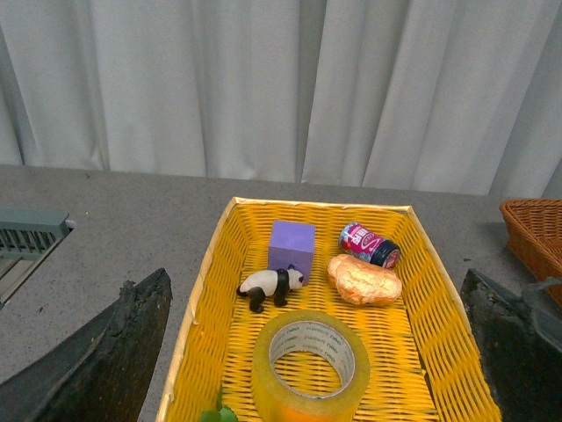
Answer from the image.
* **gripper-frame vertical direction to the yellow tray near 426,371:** down
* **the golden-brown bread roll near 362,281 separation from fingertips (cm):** 34.0
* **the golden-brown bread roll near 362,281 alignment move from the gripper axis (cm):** right by 8.9, down by 21.4
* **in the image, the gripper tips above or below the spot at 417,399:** above
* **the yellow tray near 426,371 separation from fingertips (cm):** 35.3
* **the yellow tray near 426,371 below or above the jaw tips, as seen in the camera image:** below
